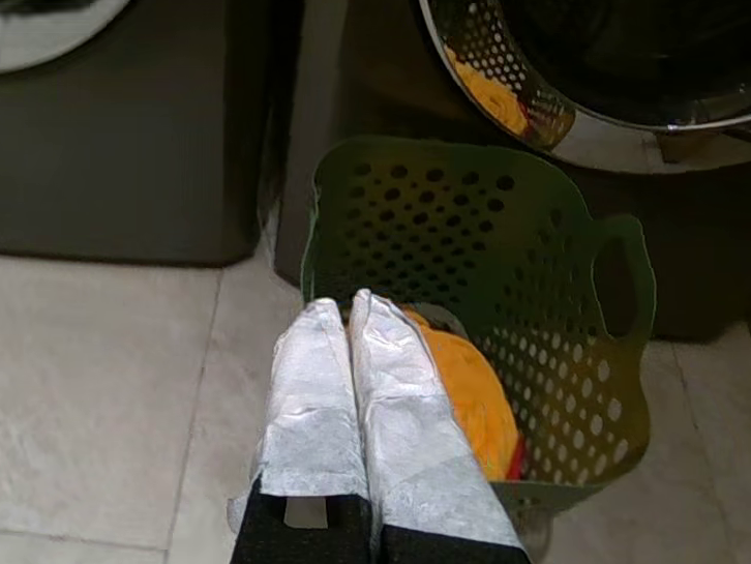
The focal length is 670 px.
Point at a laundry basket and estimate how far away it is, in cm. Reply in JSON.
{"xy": [537, 310], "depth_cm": 73.7}
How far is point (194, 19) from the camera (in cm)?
66.6
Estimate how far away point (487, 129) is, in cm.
71.8
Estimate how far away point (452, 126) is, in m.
0.725
